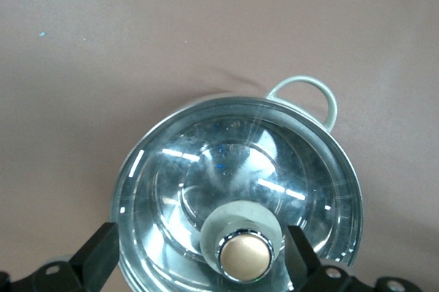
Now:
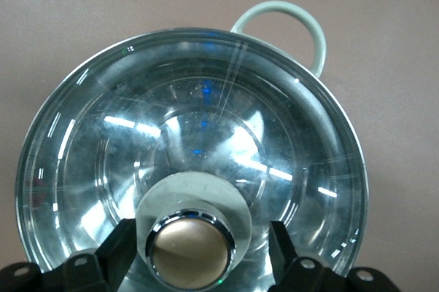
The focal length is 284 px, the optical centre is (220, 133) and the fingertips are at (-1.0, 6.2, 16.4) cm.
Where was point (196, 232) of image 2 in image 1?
[249, 243]
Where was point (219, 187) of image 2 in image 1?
[261, 211]
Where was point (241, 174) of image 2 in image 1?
[264, 195]
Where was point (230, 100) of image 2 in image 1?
[255, 135]
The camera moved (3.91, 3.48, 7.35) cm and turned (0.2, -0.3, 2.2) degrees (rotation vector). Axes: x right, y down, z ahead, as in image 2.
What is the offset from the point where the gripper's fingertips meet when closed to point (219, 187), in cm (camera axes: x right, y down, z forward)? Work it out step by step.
Match in image 1: (261, 211)
Lens distortion: small
Without the rotation = (261, 211) rotated by (-0.2, 0.3, -2.2) degrees = (266, 210)
Shift in x = 266 - 219 = 47 px
Pixels from centre = 266 - 220 = 46 px
Depth = (focal length * move right - pixels from centre * move ahead) / shift = (284 * 3.91 - 46 * 7.35) / 47 = (1110.44 - 338.1) / 47 = 772.34 / 47 = 16.4 cm
Right of the camera = (x - centre x) * depth / focal length = (219 - 220) * 16.4 / 284 = -0.1 cm
Down from the camera = (y - centre y) * depth / focal length = (187 - 133) * 16.4 / 284 = 3.1 cm
Offset = (right, down, depth) - fingertips = (-0.1, 3.1, 16.4) - (-1.0, 6.2, 16.4) = (0.9, -3.1, 0.0) cm
Would the fingertips close on that exact spot? no
